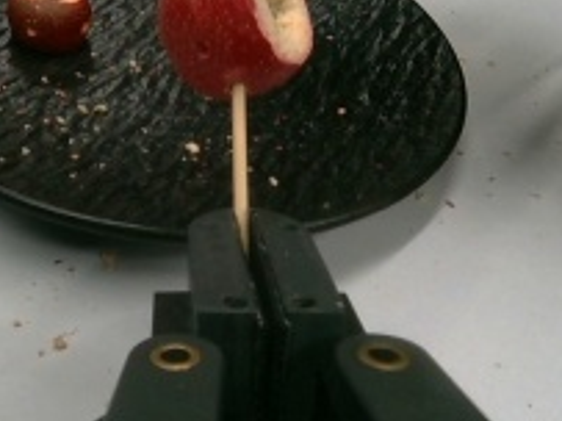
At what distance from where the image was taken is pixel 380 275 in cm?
18.3

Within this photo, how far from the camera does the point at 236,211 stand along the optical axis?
110 millimetres

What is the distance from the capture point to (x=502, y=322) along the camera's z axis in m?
0.181

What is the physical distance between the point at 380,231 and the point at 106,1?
14.3 cm

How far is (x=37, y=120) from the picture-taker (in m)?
0.177

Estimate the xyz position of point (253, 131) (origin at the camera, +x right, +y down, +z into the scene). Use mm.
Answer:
(-10, -26, 201)

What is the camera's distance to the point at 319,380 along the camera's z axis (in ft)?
0.250

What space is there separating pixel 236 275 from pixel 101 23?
0.578 ft

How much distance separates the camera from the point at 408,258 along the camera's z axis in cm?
19.1

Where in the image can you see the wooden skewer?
(236,156)

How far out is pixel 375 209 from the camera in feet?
0.561

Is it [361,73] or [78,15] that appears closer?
[78,15]

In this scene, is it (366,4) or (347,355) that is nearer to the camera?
(347,355)

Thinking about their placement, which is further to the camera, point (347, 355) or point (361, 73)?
point (361, 73)

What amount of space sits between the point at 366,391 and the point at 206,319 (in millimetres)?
22

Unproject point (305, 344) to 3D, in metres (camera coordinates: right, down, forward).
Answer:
(0.003, 0.017, 0.077)

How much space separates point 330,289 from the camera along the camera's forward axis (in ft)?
0.272
